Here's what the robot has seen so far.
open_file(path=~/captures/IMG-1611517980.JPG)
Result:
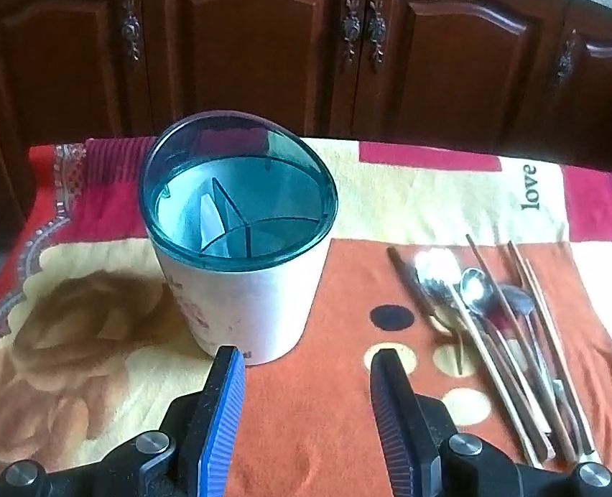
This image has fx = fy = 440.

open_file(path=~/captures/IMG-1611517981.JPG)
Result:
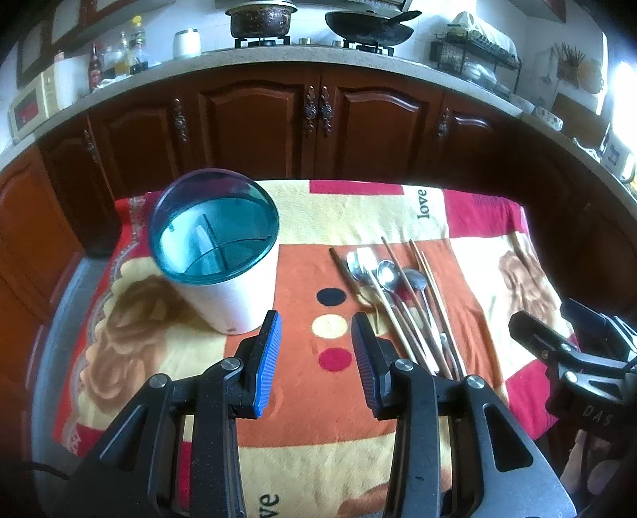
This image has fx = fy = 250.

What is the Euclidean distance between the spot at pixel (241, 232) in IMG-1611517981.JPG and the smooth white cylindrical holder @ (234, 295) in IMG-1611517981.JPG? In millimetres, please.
About 78mm.
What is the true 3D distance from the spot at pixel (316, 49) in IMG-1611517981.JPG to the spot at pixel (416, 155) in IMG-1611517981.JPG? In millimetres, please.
Around 484mm, point to point.
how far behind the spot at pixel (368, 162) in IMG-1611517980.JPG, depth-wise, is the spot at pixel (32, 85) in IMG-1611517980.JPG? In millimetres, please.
Roughly 306mm farther from the camera.
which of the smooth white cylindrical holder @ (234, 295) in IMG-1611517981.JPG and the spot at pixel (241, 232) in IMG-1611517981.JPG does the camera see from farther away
That would be the spot at pixel (241, 232) in IMG-1611517981.JPG.
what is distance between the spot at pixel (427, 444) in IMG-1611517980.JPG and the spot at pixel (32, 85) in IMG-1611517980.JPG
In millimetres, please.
That's roughly 967mm.
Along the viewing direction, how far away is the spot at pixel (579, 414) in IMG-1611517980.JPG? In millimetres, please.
Estimated at 269mm.
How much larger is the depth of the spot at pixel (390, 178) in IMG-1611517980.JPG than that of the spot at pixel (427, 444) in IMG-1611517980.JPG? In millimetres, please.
Roughly 360mm farther from the camera.
